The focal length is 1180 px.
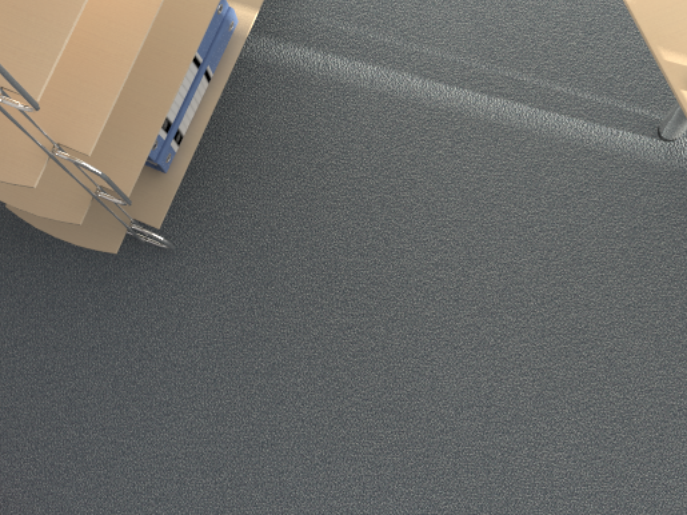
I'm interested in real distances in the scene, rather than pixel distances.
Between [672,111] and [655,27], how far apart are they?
0.60 feet

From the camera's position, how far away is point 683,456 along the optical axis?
7.07 ft

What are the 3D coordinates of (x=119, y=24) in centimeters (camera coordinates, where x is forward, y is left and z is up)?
(169, 33, 34)

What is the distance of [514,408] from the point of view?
2185 millimetres

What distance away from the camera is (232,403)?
7.25 feet

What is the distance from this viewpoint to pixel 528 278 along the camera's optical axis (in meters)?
2.23

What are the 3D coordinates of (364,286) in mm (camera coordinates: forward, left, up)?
(2239, -39, -53)

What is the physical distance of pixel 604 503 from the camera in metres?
2.15

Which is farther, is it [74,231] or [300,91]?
[300,91]

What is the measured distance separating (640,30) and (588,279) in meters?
0.47

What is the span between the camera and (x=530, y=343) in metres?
2.20

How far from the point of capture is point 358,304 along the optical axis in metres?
2.23

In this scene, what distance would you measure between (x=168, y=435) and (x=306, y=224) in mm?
473

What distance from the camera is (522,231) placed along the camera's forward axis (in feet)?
7.37

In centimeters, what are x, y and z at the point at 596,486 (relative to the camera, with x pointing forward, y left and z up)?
(215, -44, -40)

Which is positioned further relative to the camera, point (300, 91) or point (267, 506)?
point (300, 91)

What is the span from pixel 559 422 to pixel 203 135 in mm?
860

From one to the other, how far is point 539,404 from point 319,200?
21.8 inches

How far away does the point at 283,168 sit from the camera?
2.29 m

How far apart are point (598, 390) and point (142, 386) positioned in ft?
2.74
